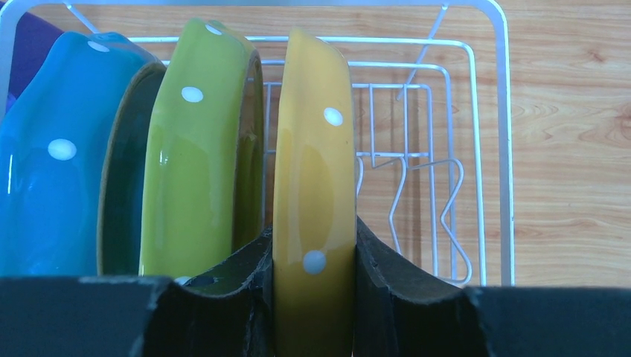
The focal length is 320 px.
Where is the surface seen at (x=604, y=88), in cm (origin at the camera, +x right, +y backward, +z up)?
(26.9, -30.2, 8.9)

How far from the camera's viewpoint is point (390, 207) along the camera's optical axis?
291 mm

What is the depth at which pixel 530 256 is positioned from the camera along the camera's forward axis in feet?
0.934

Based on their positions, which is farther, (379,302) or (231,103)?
(231,103)

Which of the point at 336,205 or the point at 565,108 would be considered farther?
the point at 565,108

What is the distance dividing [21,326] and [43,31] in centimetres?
33.9

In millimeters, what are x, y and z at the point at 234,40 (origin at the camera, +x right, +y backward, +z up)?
(-35, -129, 57)

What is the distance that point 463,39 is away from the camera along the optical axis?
310 millimetres

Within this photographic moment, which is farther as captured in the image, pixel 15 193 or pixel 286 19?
pixel 286 19

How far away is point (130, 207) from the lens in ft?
0.441

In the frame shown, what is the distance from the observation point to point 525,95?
0.992 feet

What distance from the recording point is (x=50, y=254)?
10.3cm

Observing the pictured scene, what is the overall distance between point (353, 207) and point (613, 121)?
336mm

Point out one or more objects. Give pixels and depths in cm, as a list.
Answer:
- rack [506, 149]: 17.9 cm
- blue-dotted plate [52, 172]: 10.5 cm
- yellow plate [312, 149]: 9.7 cm
- green-dotted plate [197, 156]: 10.5 cm

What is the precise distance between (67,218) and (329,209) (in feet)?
0.288

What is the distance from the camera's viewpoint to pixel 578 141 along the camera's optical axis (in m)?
0.296

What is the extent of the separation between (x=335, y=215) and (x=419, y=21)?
0.947ft

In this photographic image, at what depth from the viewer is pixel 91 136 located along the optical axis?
11.4 cm
